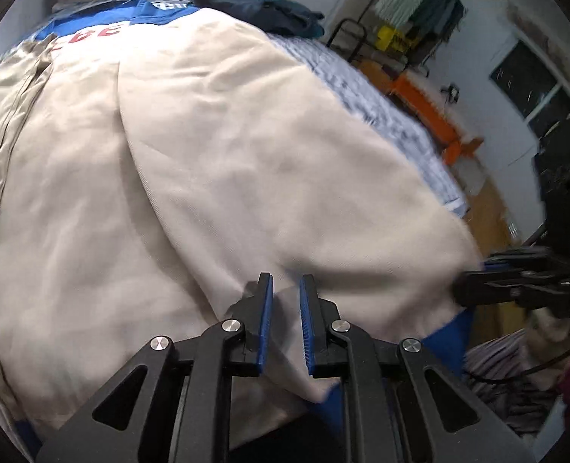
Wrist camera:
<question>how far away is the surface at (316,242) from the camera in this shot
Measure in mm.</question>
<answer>Roughly 132 mm.</answer>
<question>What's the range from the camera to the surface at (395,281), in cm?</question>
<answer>The surface at (395,281) sits about 12.4 cm away.</answer>
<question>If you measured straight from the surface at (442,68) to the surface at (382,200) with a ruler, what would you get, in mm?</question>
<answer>It comes to 3412 mm.</answer>
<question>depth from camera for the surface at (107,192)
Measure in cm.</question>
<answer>That's 12.2 cm.</answer>
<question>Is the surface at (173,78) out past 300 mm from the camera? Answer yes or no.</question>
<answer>No</answer>
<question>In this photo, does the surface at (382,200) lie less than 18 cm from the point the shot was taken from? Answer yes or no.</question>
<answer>Yes</answer>
